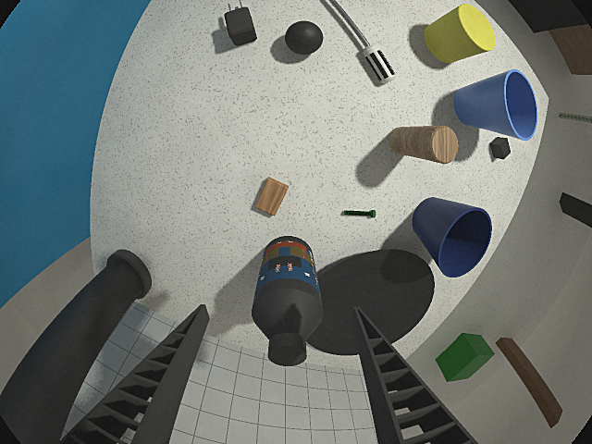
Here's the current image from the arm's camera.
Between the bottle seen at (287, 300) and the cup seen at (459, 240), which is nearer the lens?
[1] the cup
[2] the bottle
[2] the bottle
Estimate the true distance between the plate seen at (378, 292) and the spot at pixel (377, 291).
0.3 centimetres
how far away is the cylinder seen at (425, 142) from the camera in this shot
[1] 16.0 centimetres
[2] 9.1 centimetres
[1] 16.0 centimetres
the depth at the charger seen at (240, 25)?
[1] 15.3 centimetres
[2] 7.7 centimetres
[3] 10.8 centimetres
[1] 15.3 centimetres
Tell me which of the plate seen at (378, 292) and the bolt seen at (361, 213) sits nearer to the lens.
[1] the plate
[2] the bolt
[2] the bolt
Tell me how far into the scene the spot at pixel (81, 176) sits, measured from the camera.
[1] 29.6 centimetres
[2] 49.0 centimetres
[1] 29.6 centimetres
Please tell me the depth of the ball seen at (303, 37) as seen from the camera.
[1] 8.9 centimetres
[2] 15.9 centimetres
[2] 15.9 centimetres
